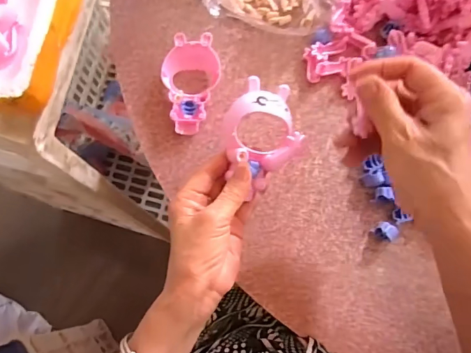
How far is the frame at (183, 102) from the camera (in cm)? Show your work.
Opposite edges: (182, 34), (182, 135)
Actual size ≈ 10.8 cm
Apparent size = 135 − 34 = 101 px
Focal length ≈ 390 px
Distance = focal length × actual size ÷ apparent size = 390 × 10.8 ÷ 101 = 41.7 cm
